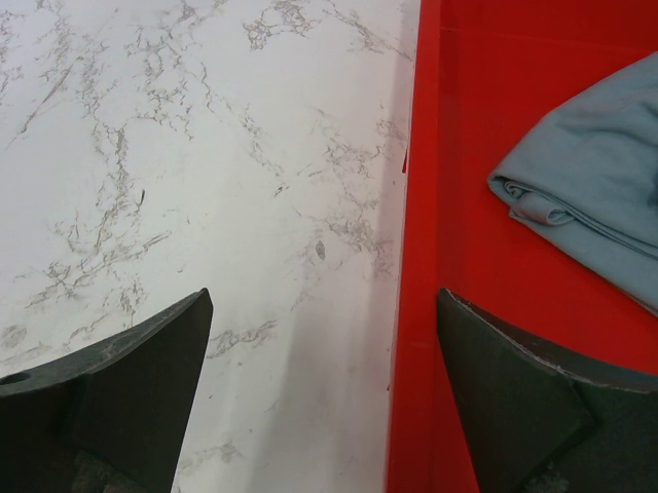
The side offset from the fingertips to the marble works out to ten centimetres to the left.
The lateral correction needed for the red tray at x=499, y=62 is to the right.
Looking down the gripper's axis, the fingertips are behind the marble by seventeen centimetres.
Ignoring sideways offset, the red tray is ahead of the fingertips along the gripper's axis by twenty-seven centimetres.
